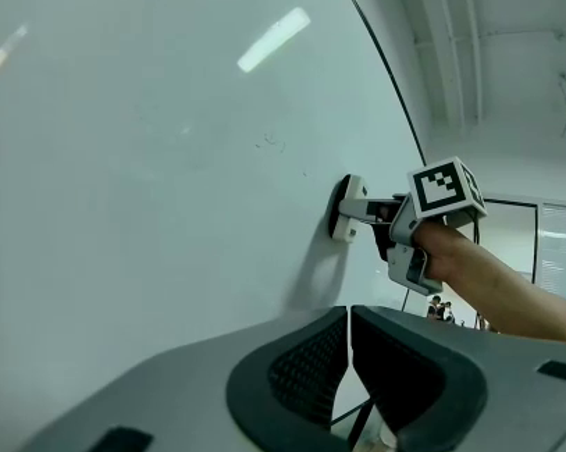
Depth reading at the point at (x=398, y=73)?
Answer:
117.3 cm
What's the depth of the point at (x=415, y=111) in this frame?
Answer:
149.5 cm
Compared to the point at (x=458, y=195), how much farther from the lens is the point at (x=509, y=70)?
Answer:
71.7 cm
